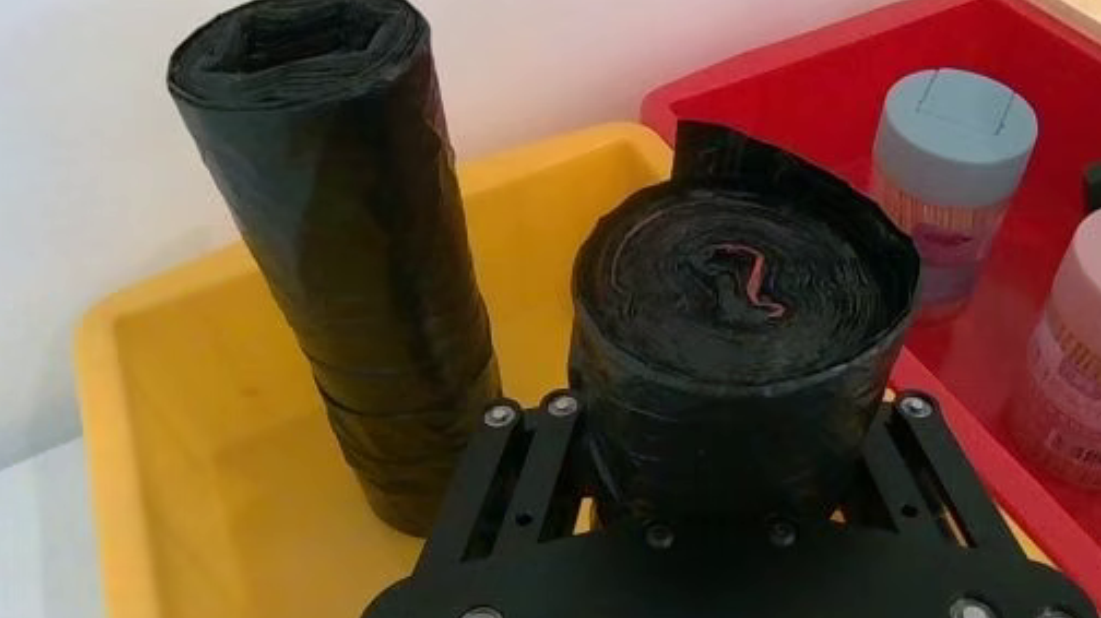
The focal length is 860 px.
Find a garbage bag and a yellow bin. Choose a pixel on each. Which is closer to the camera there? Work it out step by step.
Garbage bag: pixel (735, 300), depth ≈ 12.2 cm
Yellow bin: pixel (151, 440), depth ≈ 22.6 cm
Compare the depths: 12.2 < 22.6
Closer to the camera: garbage bag
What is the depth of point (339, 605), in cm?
24.1
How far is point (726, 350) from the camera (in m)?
0.12
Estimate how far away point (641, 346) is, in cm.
11.5
